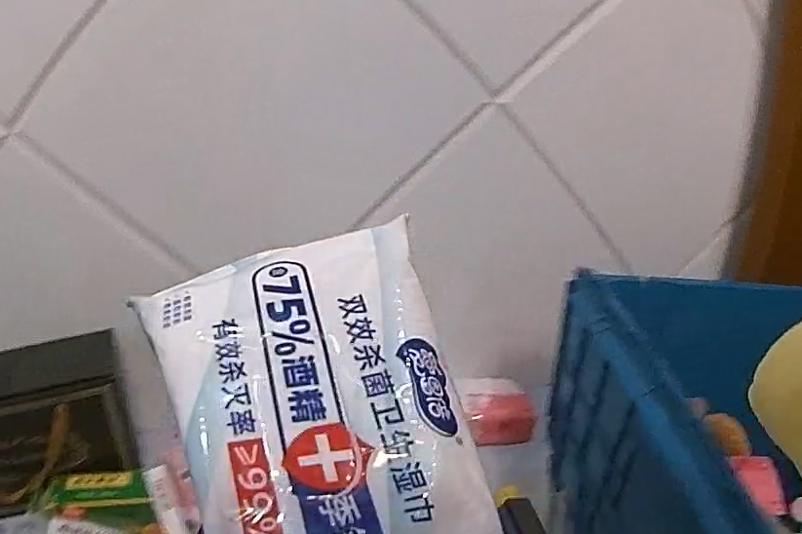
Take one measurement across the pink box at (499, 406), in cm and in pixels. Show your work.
Physical size ≈ 9.4 cm
Edges: (498, 379), (501, 445)
Size in the image = √((501 - 498)² + (445 - 379)²) = 66 px
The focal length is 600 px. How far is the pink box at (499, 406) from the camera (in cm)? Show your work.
Distance = focal length · physical size / size in the image = 600 · 9.4 / 66 = 85.5 cm
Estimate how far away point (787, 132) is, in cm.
65.5
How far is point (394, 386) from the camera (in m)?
0.115
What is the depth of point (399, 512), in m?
0.100
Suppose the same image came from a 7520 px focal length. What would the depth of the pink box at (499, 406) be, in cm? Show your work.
Distance = focal length · physical size / size in the image = 7520 · 9.4 / 66 = 1071.0 cm
